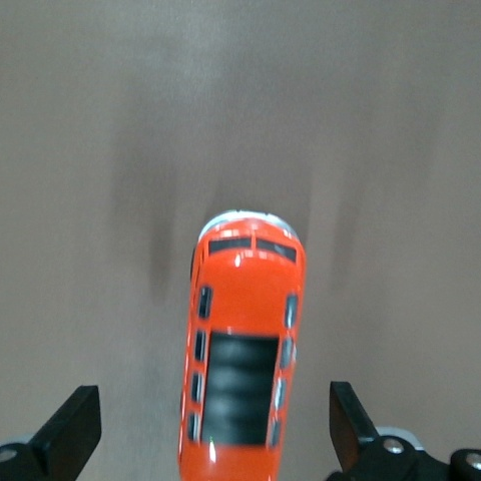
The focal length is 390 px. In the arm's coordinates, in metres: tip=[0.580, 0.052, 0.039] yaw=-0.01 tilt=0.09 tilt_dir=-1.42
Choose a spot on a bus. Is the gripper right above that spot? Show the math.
Bus: at (239, 350)
Spot straight below the gripper: (217, 391)
Offset right in the image ≈ 0.010 m
Offset up in the image ≈ 0.024 m
Image right, in the arm's axes = (cos(yaw), sin(yaw)) = (cos(-0.01), sin(-0.01)) = (1.000, -0.010)
Image up, in the arm's axes = (-sin(yaw), cos(yaw)) = (0.010, 1.000)
Move = offset right × image right + offset up × image up = 0.010 × (1.000, -0.010) + 0.024 × (0.010, 1.000) = (0.010, 0.024) m
Target = tip + move = (0.580, 0.052) + (0.010, 0.024) = (0.590, 0.076) m
Distance to move = √(0.010² + 0.024²) = 0.026 m
Lined up (within 0.02 m)? 0.026 ≥ 0.02, so no
